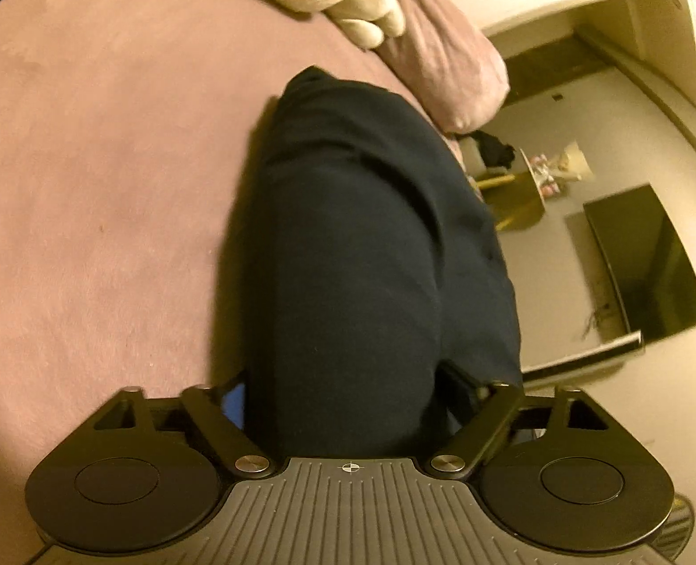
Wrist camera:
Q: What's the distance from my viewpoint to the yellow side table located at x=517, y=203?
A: 2.07 meters
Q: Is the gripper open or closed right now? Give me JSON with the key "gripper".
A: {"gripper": "open"}
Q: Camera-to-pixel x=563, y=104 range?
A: 2.14 meters
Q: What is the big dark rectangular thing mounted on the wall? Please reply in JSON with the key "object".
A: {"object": "television"}
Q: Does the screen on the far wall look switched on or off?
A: Switched off
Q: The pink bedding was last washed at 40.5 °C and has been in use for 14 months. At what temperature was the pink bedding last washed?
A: 40.5 °C
